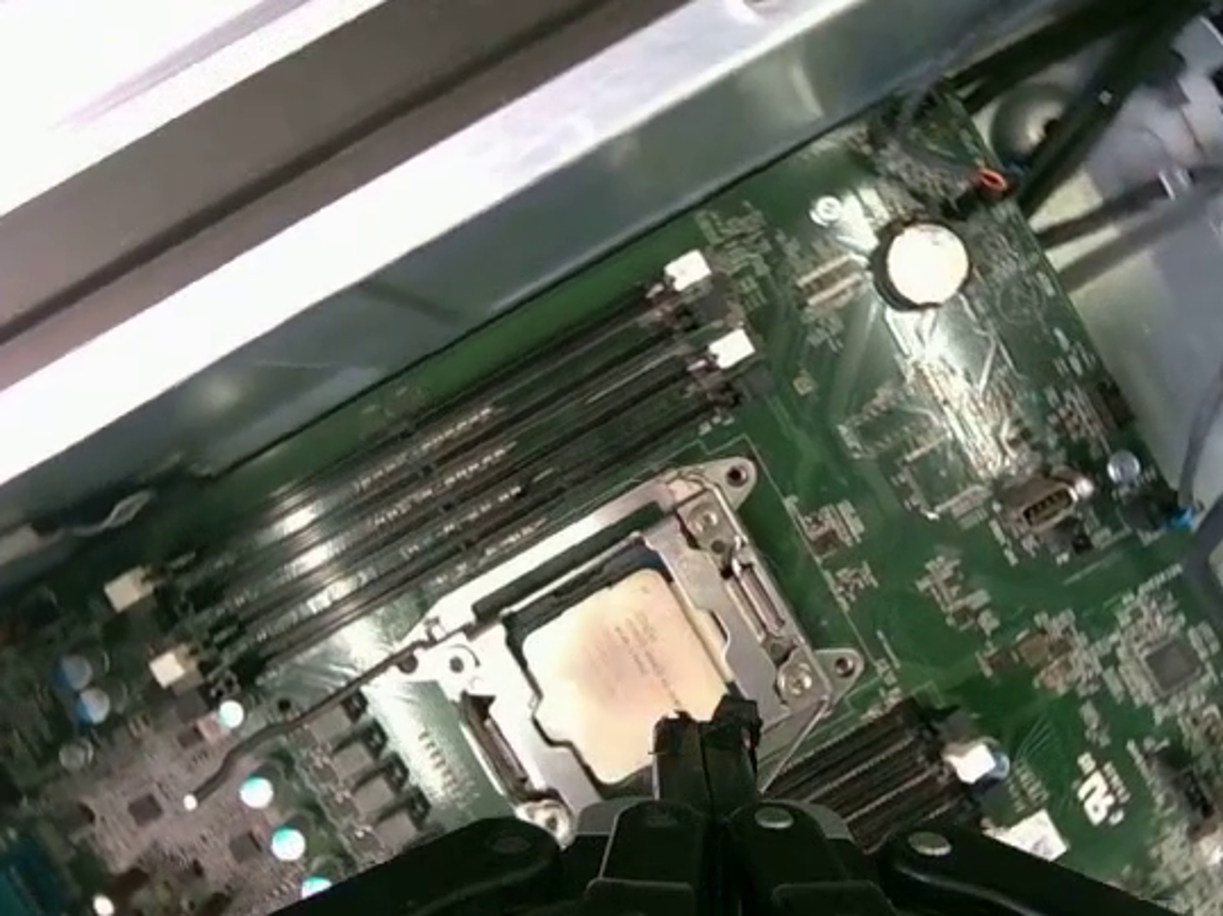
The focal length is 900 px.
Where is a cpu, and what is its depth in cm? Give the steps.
Location: (628, 671)
Edge pixels: (545, 730), (693, 623)
Span in pixels = sqrt((693 - 545)^2 + (730 - 623)^2) = 183 px
Physical span ≈ 4.5 cm
Depth = focal length * physical span / span in pixels = 900 * 4.5 / 183 = 22.1 cm
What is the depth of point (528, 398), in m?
0.22
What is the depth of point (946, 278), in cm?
22.3
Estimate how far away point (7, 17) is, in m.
0.23
